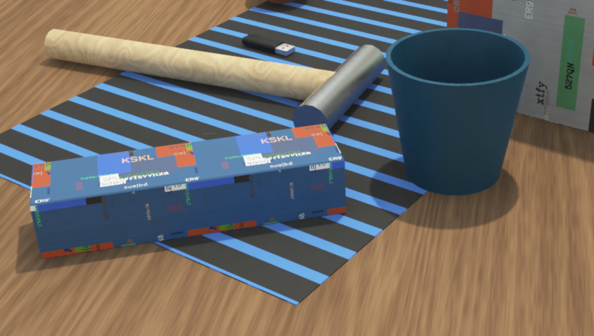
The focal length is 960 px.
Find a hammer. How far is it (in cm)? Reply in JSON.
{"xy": [231, 71], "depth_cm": 72.8}
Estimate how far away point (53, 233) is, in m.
0.552
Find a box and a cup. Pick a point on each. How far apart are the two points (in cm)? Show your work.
Box: at (185, 190), depth ≈ 55.6 cm
Cup: at (455, 116), depth ≈ 56.0 cm
Gap in the image plane ≈ 16.2 cm
Depth gap = 56.0 - 55.6 = 0.4 cm
Straight-line distance = sqrt(gap in the image plane^2 + depth gap^2) = sqrt(16.2^2 + 0.4^2) = 16.2 cm
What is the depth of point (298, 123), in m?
0.668
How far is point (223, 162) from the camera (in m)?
0.572
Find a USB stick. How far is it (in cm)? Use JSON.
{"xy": [267, 45], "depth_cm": 79.9}
